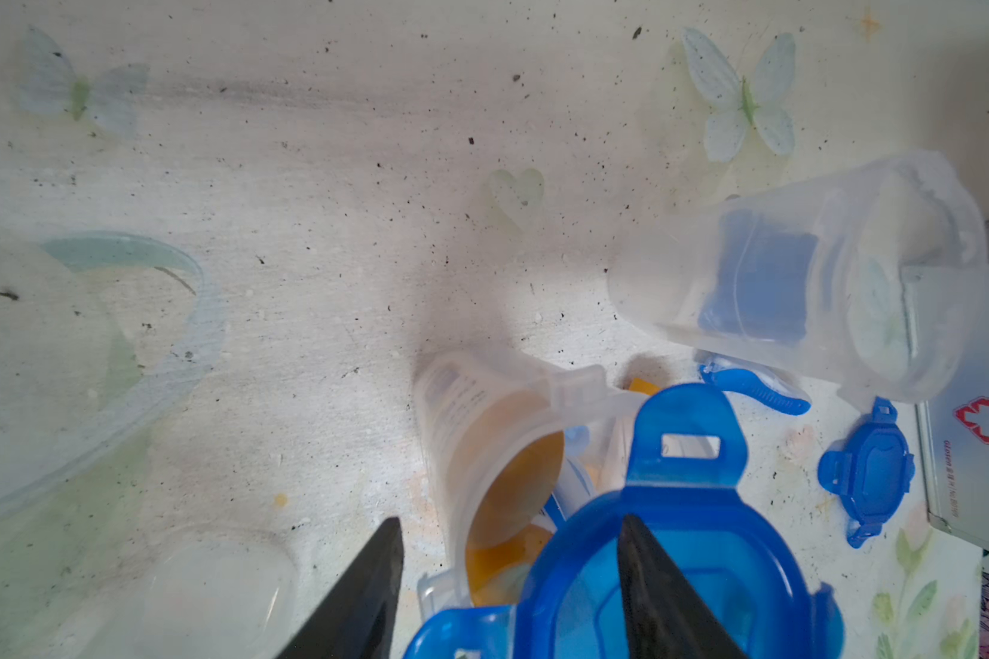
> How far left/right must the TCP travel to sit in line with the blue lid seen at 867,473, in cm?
30.4 right
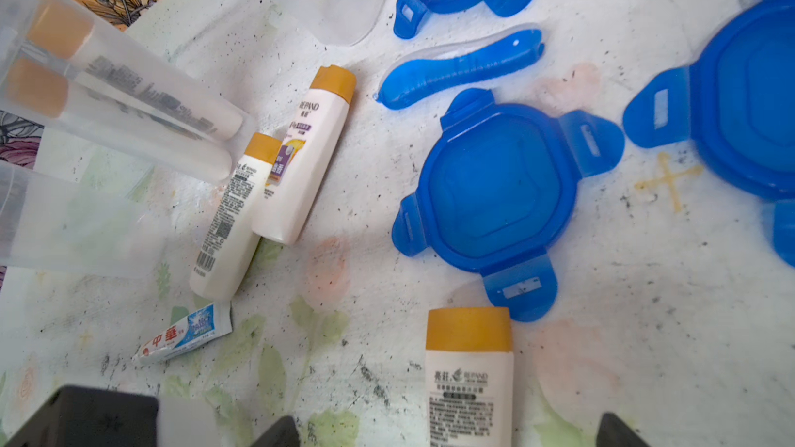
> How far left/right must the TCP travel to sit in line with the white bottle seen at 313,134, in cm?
8.9 left
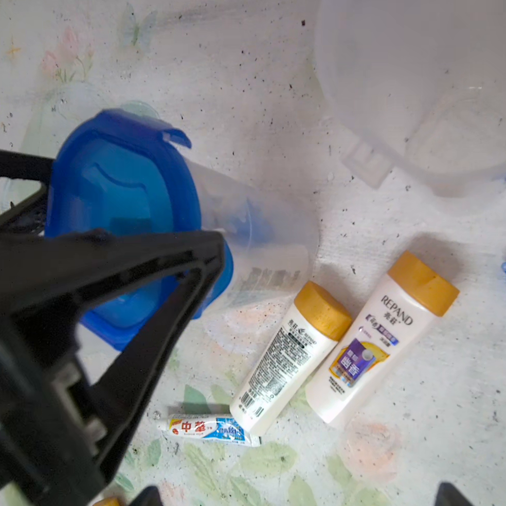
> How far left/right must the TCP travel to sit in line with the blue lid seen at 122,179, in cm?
7.0 left
